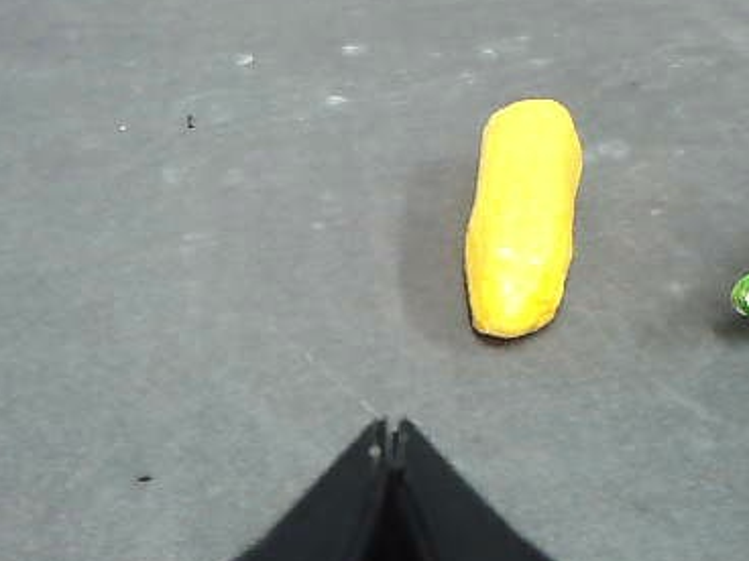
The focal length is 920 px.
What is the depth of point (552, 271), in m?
0.312
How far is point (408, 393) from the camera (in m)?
0.300
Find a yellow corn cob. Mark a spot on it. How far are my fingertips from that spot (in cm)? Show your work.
Where the fingertips would meet: pixel (389, 451), depth ~ 13.3 cm
Yellow corn cob: pixel (530, 153), depth ~ 35.1 cm
Forward = object depth - fingertip depth = 35.1 - 13.3 = 21.8 cm
Right of the fingertips ~ 5.3 cm
Down from the fingertips ~ -7.0 cm
Total distance = sqrt(forward**2 + right**2 + down**2) = sqrt(21.8**2 + 5.3**2 + (-7.0)**2) = 23.5 cm
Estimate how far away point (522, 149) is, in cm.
35.4
